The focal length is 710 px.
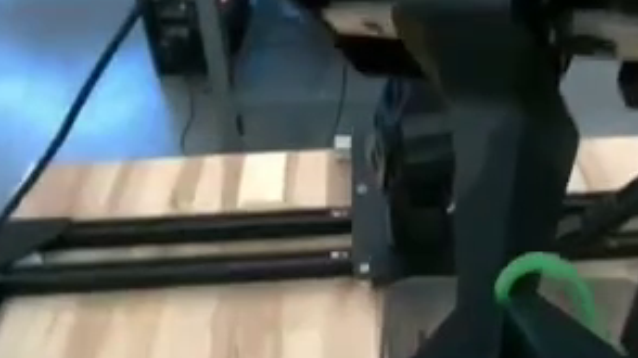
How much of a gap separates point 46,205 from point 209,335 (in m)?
0.251

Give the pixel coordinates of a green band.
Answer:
(541, 263)

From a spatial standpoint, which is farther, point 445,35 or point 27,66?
point 27,66

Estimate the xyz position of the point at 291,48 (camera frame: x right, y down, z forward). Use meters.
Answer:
(-0.083, -0.445, 2.477)

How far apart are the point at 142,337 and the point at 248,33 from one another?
2.083m

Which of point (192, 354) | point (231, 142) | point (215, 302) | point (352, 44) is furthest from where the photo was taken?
point (231, 142)

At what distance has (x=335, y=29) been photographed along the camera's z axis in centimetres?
19.0

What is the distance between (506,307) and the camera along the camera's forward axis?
0.095m

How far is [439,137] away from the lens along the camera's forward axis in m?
0.521

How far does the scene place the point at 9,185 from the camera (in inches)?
90.73

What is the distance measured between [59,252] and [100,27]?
266.5 cm

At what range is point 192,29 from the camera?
2.654 metres

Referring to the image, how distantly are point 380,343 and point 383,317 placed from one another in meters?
0.027

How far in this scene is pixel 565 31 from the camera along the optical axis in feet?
0.495

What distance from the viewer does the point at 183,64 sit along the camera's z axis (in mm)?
2741

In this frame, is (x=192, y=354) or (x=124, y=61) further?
(x=124, y=61)

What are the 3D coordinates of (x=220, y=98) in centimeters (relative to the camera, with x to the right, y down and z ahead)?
(-27.8, -23.4, 214.9)

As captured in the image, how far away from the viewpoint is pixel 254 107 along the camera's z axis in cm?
219.9
